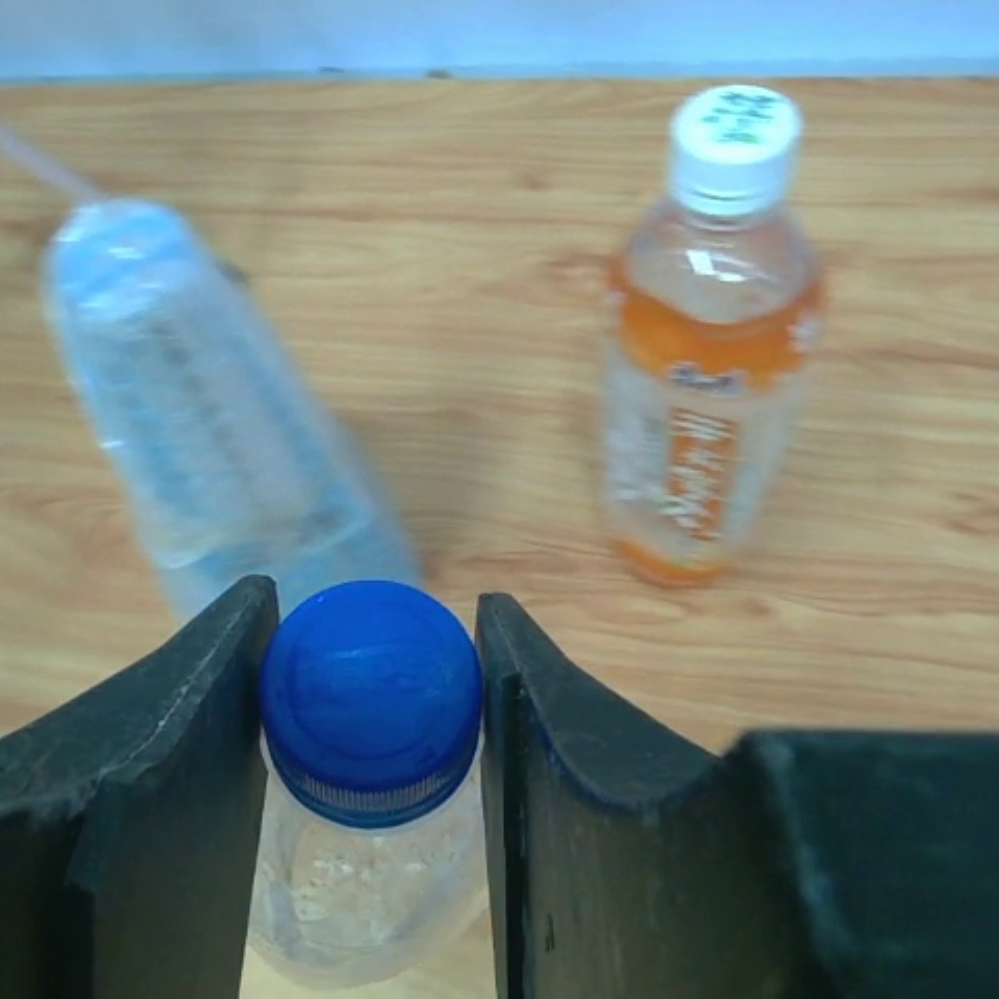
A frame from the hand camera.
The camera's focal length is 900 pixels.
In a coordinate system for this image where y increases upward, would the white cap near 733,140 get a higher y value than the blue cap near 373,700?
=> yes
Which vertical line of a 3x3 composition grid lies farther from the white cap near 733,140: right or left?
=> left
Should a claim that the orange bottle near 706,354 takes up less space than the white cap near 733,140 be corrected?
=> yes
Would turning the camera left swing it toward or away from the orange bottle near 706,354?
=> away from
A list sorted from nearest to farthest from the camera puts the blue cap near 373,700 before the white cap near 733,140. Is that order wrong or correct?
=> correct
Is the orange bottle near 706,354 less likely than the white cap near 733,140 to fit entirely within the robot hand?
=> yes
